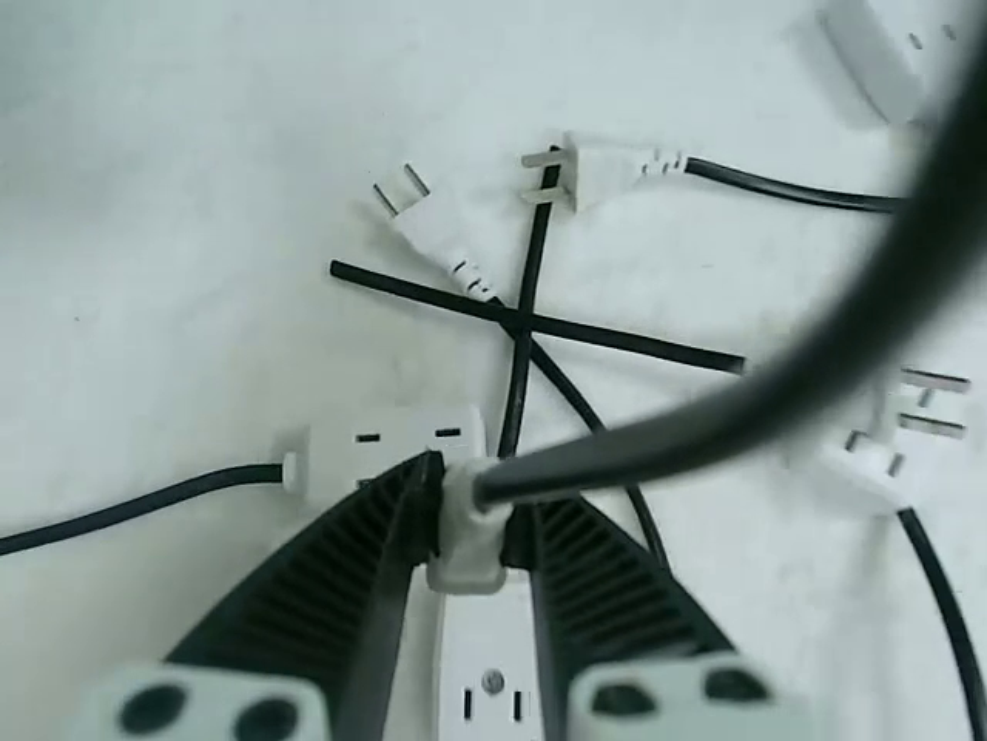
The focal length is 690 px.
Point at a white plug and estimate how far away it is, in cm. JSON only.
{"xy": [464, 541], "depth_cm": 12.3}
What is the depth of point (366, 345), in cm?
21.2
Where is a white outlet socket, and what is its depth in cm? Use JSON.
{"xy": [491, 686], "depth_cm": 17.5}
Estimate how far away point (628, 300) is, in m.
0.214
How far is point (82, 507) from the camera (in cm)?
20.0
